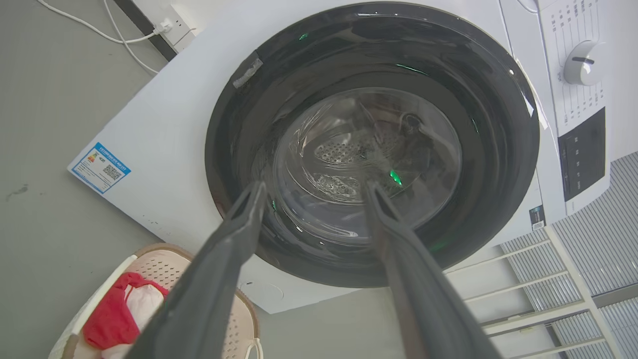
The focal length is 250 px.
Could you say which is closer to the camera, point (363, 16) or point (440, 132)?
point (363, 16)

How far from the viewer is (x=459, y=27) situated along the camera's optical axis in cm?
27.4

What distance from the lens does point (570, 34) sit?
31.0cm

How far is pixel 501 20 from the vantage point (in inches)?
11.76

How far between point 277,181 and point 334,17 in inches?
10.14

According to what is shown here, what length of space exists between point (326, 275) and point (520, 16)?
20.20 inches

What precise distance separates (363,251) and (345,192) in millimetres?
121

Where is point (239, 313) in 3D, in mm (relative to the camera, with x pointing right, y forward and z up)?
(-164, 503, -296)

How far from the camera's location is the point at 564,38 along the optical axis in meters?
0.313

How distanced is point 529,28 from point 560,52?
6.7 cm

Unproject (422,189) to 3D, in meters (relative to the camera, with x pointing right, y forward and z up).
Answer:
(0.192, 0.447, -0.033)

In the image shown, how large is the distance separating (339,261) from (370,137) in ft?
0.822

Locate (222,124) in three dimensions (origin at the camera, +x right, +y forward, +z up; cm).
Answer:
(-13.1, 33.3, 6.5)

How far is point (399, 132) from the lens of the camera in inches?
15.92

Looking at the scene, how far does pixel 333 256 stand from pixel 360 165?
7.39 inches

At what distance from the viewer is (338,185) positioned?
477 mm

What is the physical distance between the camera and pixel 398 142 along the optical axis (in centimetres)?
41.7

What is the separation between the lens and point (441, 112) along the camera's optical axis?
342 mm

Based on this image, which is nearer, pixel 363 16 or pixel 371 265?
pixel 363 16

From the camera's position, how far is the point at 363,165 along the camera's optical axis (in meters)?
0.451
